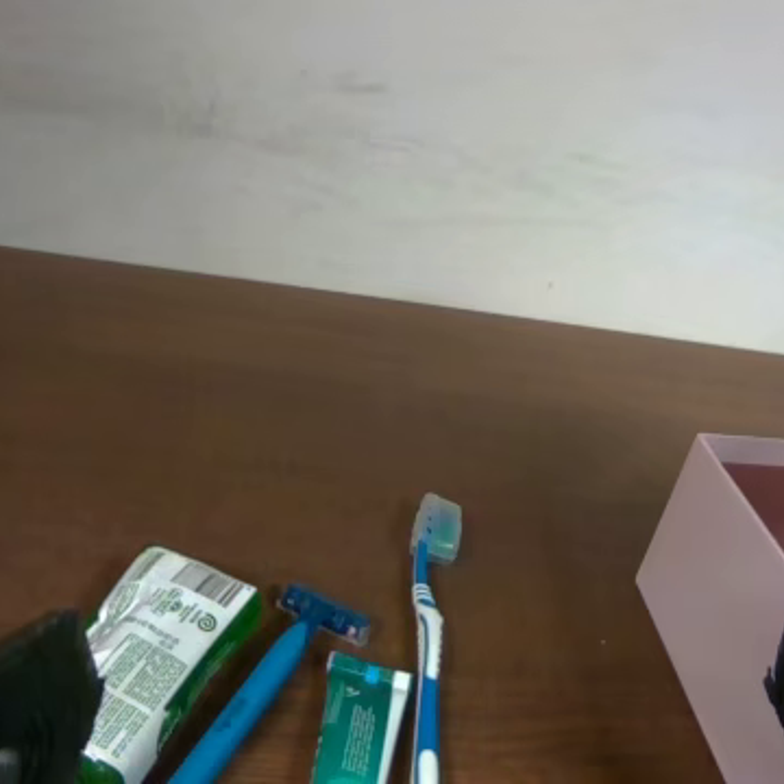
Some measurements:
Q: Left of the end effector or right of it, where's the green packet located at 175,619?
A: left
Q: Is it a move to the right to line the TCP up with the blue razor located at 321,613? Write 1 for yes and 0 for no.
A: 0
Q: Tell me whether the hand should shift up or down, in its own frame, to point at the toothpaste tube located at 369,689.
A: down
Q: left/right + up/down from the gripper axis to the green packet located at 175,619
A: 9.7 cm left; 11.5 cm down
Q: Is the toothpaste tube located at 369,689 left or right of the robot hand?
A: left
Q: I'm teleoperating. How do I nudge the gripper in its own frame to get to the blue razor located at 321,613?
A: 5.1 cm left; 14.3 cm down; 15.7 cm forward
